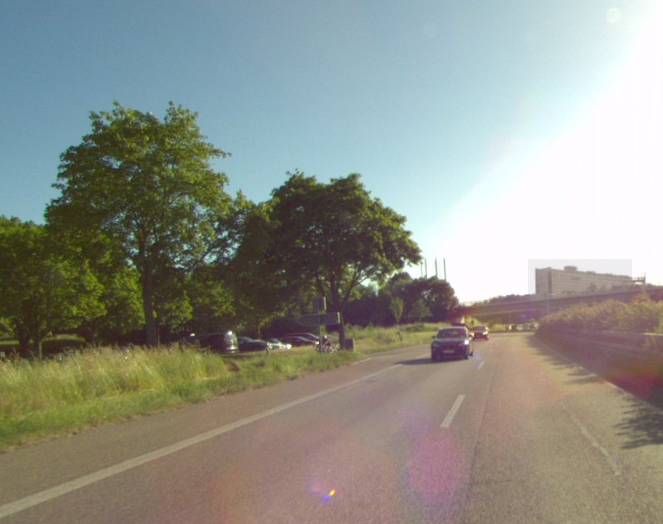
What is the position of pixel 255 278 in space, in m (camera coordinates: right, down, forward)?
(-4.80, 1.43, 45.21)

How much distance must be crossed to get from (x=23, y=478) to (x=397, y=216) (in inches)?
1457

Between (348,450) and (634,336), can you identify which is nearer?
(348,450)

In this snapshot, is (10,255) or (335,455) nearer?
(335,455)

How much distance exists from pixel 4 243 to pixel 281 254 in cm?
2319

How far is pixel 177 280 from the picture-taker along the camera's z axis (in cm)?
3826

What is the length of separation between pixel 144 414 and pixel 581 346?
20.4m

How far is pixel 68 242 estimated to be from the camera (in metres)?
36.1

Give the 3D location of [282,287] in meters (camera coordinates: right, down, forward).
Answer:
(-3.05, 2.10, 46.45)

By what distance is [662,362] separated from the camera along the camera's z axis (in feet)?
37.2

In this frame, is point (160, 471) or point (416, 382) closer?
point (160, 471)

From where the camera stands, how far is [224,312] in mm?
74095

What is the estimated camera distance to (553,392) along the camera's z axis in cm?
1197

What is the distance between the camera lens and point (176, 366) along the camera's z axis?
19.4 meters

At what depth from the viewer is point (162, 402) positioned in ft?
45.4

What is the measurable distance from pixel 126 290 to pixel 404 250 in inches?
1291

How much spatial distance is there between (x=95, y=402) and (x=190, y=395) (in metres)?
2.23

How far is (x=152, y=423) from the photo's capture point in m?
12.2

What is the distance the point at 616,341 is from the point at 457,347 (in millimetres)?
7822

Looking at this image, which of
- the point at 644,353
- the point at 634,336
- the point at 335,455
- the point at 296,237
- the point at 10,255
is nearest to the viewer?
the point at 335,455

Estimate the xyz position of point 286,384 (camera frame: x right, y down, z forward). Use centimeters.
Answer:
(-121, 392, 1910)

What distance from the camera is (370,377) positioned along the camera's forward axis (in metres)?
19.3

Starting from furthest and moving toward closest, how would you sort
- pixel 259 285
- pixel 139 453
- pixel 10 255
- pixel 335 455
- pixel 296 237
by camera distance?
pixel 10 255, pixel 259 285, pixel 296 237, pixel 139 453, pixel 335 455
